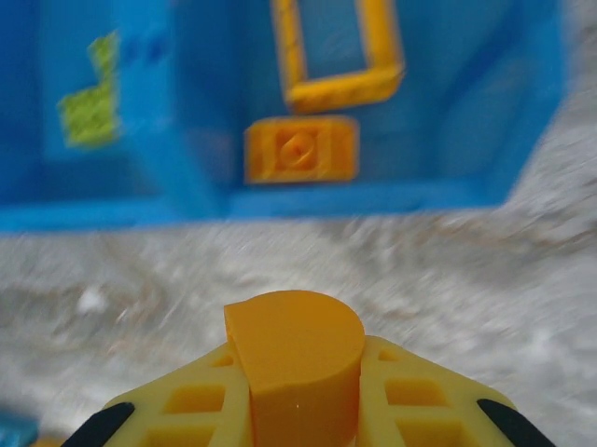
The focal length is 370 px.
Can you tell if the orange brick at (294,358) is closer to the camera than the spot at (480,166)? yes
